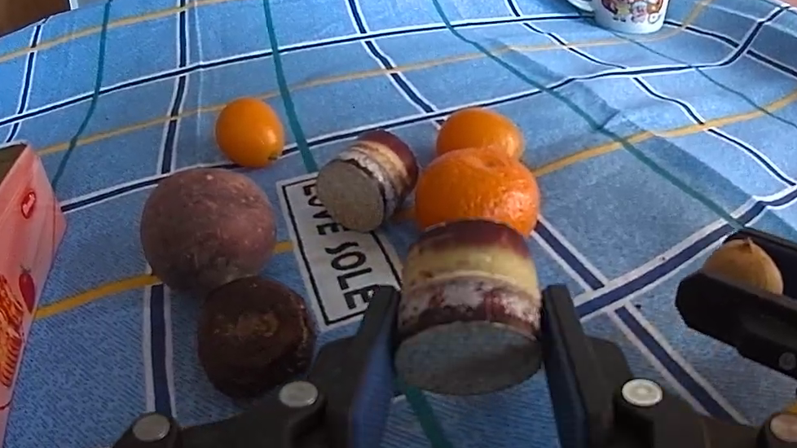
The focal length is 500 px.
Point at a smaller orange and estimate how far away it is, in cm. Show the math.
Position in the image: (481, 134)
Endpoints: (438, 131), (522, 136)
Size in the image = √((522 − 438)² + (136 − 131)²) = 84 px
Real size ≈ 3.8 cm
Depth = focal length × real size ÷ size in the image = 500 × 3.8 ÷ 84 = 22.6 cm
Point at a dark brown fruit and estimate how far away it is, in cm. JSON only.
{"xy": [257, 336], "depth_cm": 12.6}
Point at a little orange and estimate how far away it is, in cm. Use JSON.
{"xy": [250, 132], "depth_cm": 22.9}
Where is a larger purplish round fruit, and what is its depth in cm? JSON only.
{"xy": [209, 230], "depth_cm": 14.2}
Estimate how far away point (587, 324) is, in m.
0.162
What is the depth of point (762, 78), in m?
0.366
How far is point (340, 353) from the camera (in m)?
0.091
